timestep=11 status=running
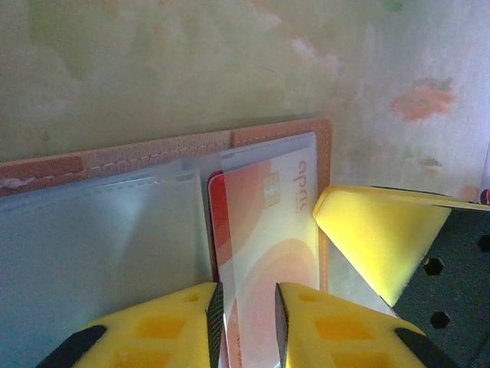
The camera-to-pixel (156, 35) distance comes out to 75 mm.
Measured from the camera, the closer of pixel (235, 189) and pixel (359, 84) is pixel (235, 189).
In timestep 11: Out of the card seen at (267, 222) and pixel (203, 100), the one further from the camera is the card seen at (267, 222).
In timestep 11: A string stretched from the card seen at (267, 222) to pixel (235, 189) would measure 21 mm.
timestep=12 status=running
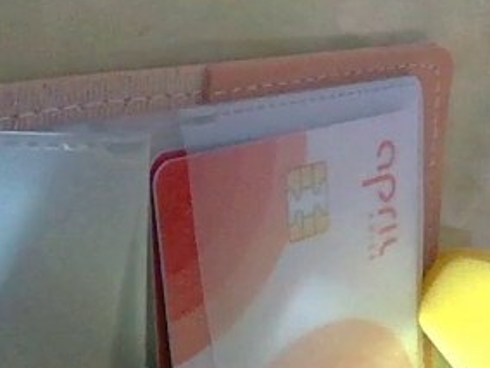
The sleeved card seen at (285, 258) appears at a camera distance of 108 mm.
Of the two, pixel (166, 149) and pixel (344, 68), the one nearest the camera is pixel (166, 149).
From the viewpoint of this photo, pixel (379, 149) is 121 mm away.
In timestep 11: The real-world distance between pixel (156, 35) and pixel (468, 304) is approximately 118 mm.
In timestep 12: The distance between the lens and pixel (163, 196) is 91 mm.
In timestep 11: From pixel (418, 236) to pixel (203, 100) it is 78 mm.
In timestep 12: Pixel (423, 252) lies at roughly 138 mm from the camera.
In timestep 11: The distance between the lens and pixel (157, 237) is 81 mm.
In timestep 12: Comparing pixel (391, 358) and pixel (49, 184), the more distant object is pixel (391, 358).
